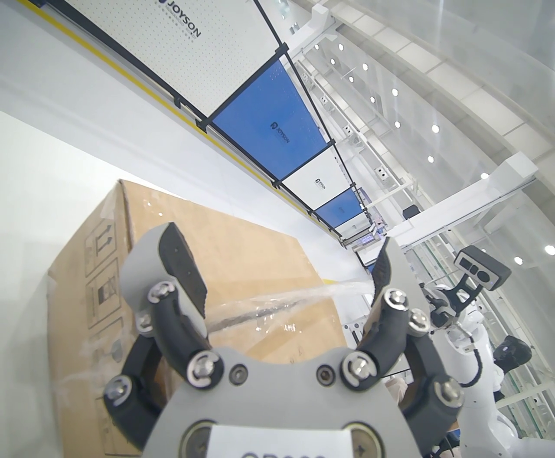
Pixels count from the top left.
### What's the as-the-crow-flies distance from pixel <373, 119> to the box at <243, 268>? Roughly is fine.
7.8 m.

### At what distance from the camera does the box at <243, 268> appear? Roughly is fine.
0.2 m.

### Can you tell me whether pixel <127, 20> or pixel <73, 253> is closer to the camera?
Pixel <73, 253>.

